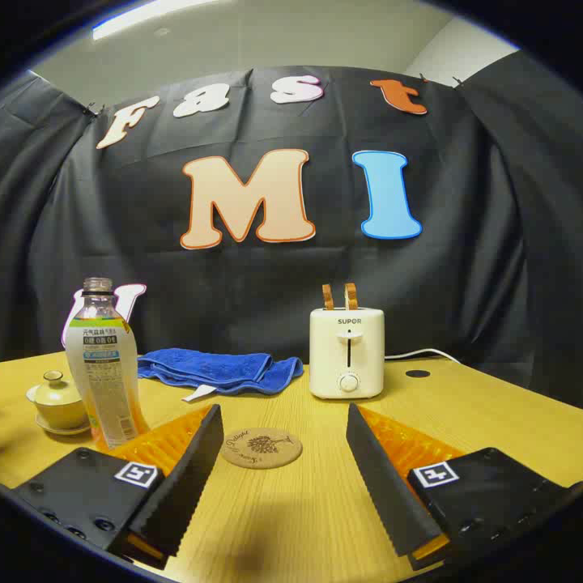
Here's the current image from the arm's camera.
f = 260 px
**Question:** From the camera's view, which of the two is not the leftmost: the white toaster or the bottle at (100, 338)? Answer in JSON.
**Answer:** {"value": "the white toaster"}

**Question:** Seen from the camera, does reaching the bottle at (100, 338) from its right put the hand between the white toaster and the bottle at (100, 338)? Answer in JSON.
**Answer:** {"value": "yes"}

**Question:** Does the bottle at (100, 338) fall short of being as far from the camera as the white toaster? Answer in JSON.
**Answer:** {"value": "yes"}

